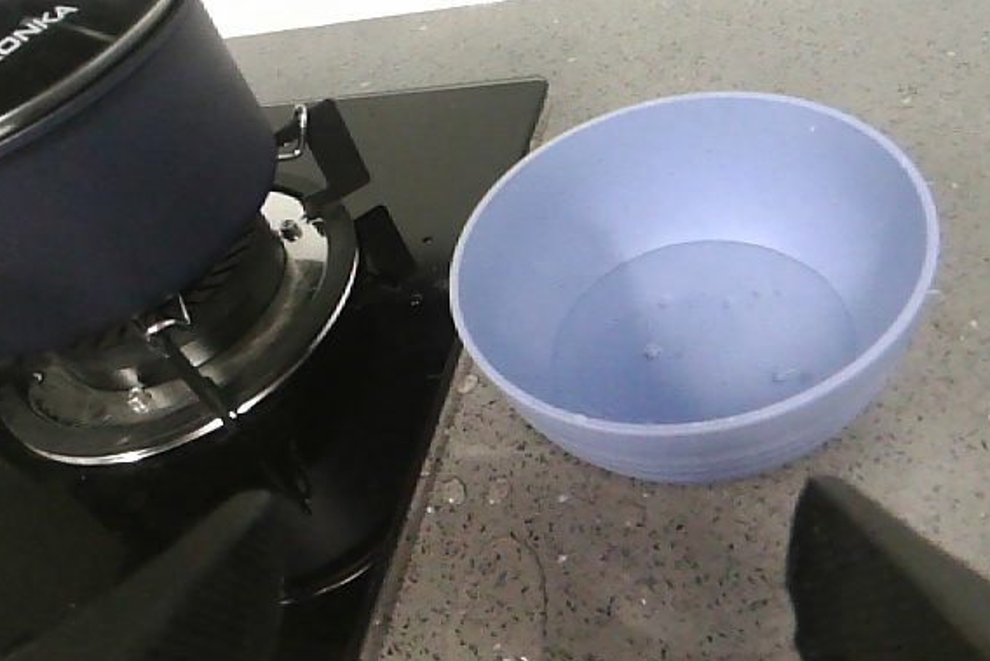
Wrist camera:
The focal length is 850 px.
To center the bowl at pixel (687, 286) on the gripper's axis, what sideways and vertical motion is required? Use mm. Move 59 mm right and 35 mm down.
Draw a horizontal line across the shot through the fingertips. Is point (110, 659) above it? No.
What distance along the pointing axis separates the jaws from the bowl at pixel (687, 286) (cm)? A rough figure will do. 21 cm along the approach axis.
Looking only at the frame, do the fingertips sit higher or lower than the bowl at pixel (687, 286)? The fingertips are lower in the frame.
